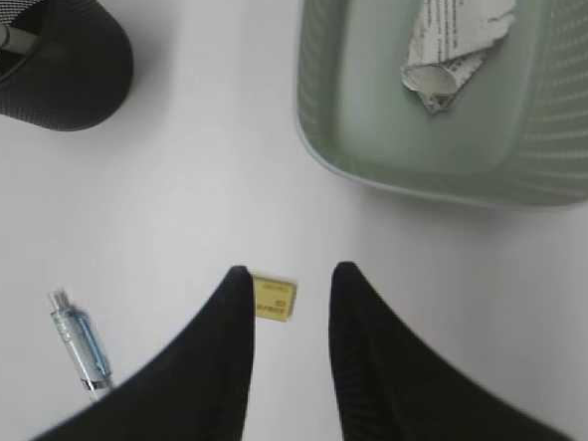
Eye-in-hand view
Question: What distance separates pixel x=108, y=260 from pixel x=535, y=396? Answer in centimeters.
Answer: Straight line: 26.1 cm.

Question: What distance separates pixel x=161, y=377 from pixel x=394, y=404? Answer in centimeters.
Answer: Straight line: 3.4 cm.

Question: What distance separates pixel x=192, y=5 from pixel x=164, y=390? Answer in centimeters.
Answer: Straight line: 26.1 cm.

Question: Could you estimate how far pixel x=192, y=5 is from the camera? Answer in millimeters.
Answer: Roughly 281 mm from the viewpoint.

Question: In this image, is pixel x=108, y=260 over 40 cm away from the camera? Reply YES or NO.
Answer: NO.

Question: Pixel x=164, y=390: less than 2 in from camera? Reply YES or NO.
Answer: NO.

